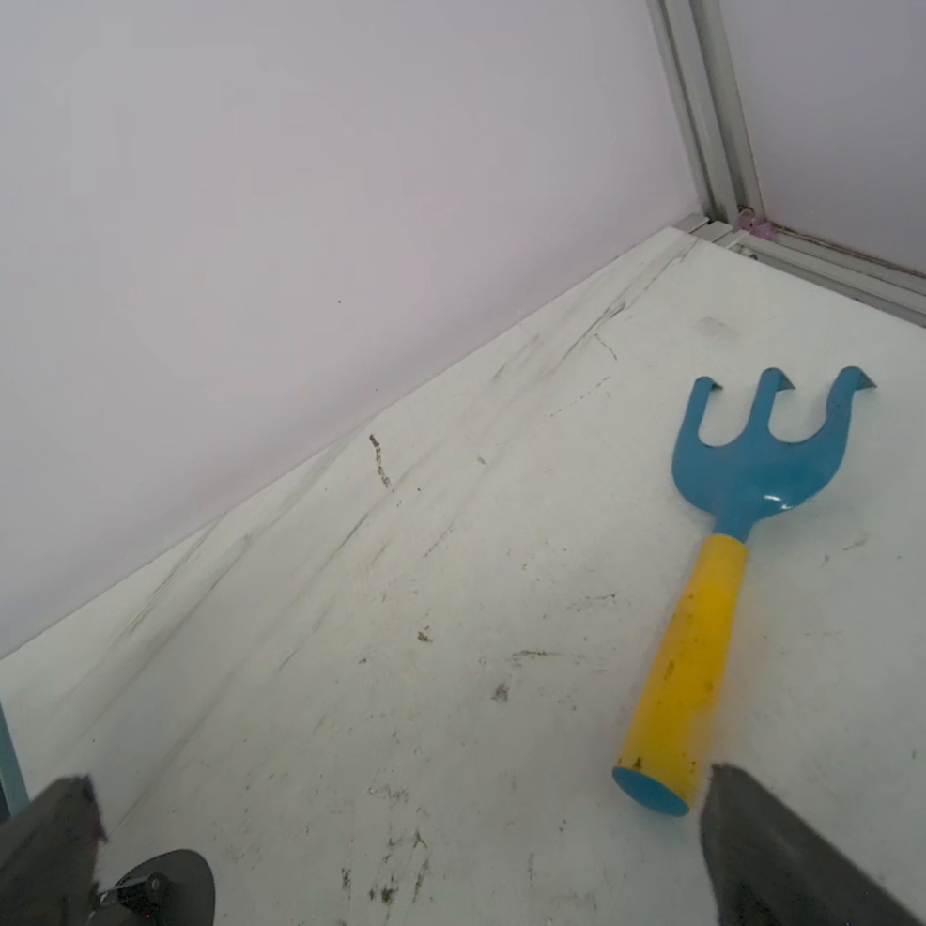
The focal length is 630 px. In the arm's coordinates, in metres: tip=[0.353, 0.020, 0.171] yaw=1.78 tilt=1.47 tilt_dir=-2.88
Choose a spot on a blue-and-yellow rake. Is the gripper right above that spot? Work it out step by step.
Blue-and-yellow rake: at (740, 522)
Spot straight below the gripper: below the picture
Gap right in the picture ≈ 0.088 m
Gap up in the picture ≈ 0.153 m
Picture right, in the arm's axes = (cos(yaw), sin(yaw)) = (cos(1.78), sin(1.78)) = (-0.208, 0.978)
Picture up, in the arm's axes = (-sin(yaw), cos(yaw)) = (-0.978, -0.208)
Move = gap right * picture right + gap up * picture up = 0.088 * (-0.208, 0.978) + 0.153 * (-0.978, -0.208) = (-0.168, 0.054) m
New position = tip + move = (0.353, 0.020) + (-0.168, 0.054) = (0.185, 0.074) m
Distance to move = sqrt((-0.168)^2 + 0.054^2) = 0.176 m
Lined up (within 0.02 m)? 0.176 >= 0.02, so no
